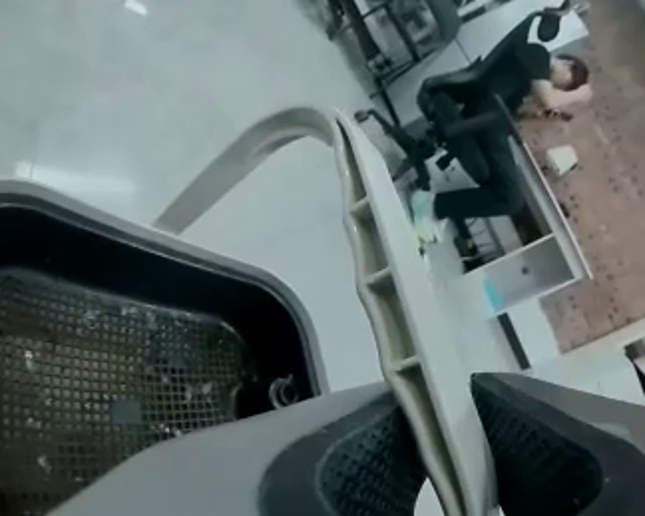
Of the point at (x=474, y=226) and the point at (x=333, y=307), the camera is closer to the point at (x=333, y=307).
A straight line from the point at (x=403, y=134) to the point at (x=526, y=339) would be one hundred seventy-six centimetres long.
The segment joining the point at (x=570, y=64) and the point at (x=474, y=226) has a length of one hundred twenty-nine centimetres.
The estimated depth of the point at (x=403, y=134) from the camera is one hundred twenty-eight centimetres.
Along the camera's viewing axis, the point at (x=512, y=289) is one hundred sixty-two centimetres out.
